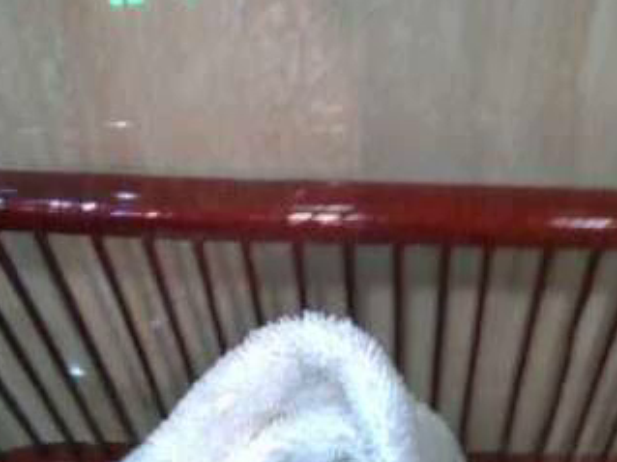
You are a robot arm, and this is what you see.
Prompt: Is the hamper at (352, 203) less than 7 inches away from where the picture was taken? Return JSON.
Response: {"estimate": false}

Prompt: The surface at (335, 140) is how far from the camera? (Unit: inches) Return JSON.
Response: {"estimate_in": 8.7}

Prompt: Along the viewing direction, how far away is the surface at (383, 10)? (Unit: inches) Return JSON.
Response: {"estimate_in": 7.6}

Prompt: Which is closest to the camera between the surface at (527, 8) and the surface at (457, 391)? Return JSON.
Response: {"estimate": "surface at (527, 8)"}

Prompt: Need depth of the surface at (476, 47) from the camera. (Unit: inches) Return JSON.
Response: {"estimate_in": 7.7}

